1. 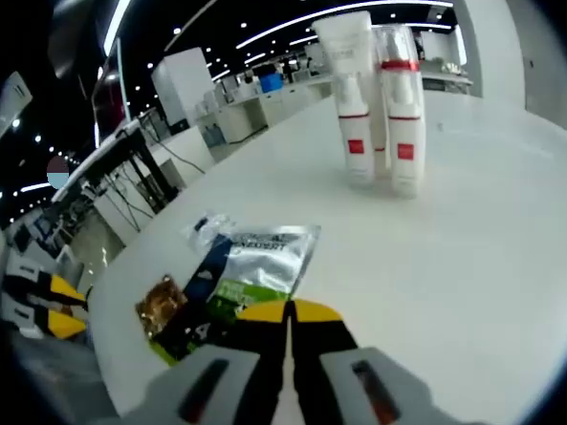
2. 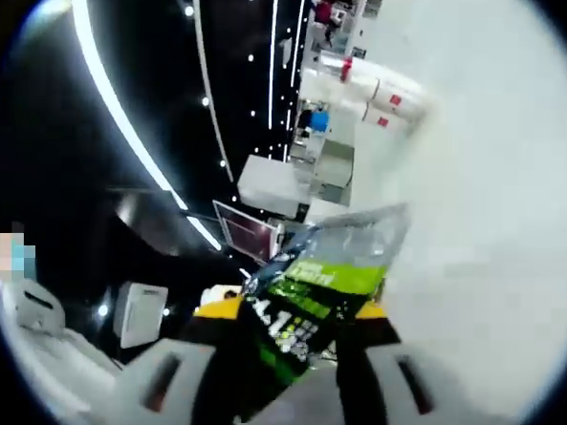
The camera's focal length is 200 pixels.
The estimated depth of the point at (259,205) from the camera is 520.6 centimeters.
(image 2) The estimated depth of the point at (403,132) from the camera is 27.2 centimeters.
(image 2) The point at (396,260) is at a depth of 22.7 centimeters.
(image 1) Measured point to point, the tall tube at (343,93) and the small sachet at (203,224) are 21.9 centimeters apart.
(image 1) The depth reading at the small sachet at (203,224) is 24.3 centimeters.
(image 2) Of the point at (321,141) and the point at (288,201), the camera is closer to the point at (321,141).
